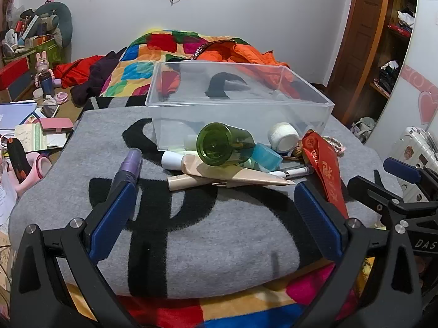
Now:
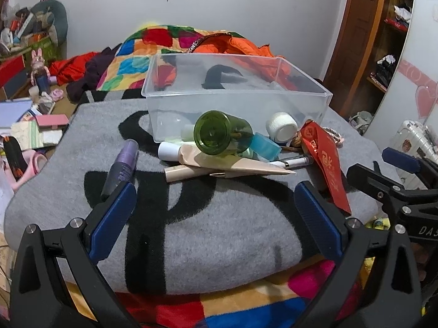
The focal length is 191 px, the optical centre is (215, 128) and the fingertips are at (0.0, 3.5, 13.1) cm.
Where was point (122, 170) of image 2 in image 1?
[126, 179]
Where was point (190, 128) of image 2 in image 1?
[193, 139]
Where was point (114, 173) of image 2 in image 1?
[119, 181]
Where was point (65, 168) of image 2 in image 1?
[70, 174]
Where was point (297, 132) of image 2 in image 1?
[298, 142]
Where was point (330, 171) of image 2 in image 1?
[329, 182]
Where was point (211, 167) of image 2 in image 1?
[213, 177]
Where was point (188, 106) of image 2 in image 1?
[191, 115]
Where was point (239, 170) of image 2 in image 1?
[240, 181]
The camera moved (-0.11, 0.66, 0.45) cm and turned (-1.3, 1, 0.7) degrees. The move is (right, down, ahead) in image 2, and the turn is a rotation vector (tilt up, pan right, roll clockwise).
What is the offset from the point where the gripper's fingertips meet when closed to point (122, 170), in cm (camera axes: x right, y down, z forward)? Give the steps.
Match in image 1: (126, 179)
Lens distortion: too large to triangulate
Depth ~ 16.9 cm
Right of the camera ~ -9.2 cm
Down from the camera ~ 4.2 cm
Offset = (right, down, depth) - fingertips = (-9.2, 4.2, 16.9) - (0.0, 3.5, 13.1) = (-9.2, 0.7, 3.8) cm
Would the fingertips close on that exact spot? no
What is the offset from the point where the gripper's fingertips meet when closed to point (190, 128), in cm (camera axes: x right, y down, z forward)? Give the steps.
Match in image 1: (193, 139)
Lens distortion: small
Corrected for the turn = (193, 139) rotated by (1.3, -1, -0.7) degrees = (190, 135)
Shift in y = 135 - 128 = 7 px, too small to triangulate
Depth ~ 22.3 cm
Right of the camera = (x - centre x) * depth / focal length = (190 - 215) * 22.3 / 191 = -2.9 cm
Down from the camera = (y - centre y) * depth / focal length = (128 - 128) * 22.3 / 191 = 0.0 cm
Offset = (right, down, depth) - fingertips = (-2.9, 0.0, 22.3) - (0.0, 3.5, 13.1) = (-2.9, -3.5, 9.2) cm
Would the fingertips close on that exact spot? no
